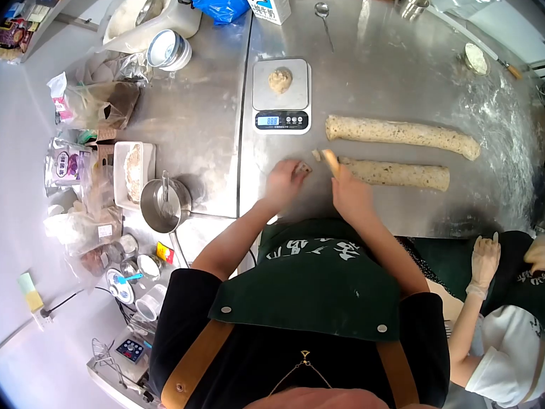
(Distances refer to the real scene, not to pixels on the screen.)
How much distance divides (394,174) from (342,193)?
0.18 meters

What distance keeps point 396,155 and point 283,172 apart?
319 mm

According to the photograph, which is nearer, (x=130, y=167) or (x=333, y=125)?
(x=333, y=125)

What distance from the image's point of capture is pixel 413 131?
432 mm

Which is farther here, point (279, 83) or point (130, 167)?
point (130, 167)

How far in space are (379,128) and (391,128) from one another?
0.03 m

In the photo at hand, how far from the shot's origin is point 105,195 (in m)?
0.66

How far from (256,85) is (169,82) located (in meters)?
0.30

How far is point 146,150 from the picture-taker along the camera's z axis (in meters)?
0.56

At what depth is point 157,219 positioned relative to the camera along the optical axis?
24.04 inches

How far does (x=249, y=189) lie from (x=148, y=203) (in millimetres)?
327

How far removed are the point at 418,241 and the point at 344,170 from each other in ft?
1.91

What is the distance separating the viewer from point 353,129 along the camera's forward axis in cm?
46.4

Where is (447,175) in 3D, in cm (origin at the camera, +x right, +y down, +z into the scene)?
(45.9, -7.8, 43.1)

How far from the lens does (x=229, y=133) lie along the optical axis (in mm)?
559

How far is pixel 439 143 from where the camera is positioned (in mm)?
425

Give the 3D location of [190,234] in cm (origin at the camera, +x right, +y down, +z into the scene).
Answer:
(-26.2, 9.5, 65.5)

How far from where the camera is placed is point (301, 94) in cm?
46.8

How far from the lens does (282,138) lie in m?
0.54

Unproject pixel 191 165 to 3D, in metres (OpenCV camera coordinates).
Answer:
(-0.238, -0.115, 0.602)
